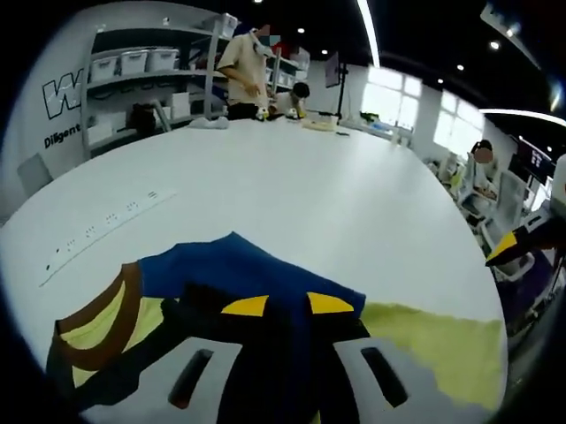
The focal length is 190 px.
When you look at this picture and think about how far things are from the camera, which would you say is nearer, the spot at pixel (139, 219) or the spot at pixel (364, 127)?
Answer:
The spot at pixel (139, 219).
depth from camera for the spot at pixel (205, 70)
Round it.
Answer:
1.6 m.
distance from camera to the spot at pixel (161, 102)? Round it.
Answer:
1.8 m.
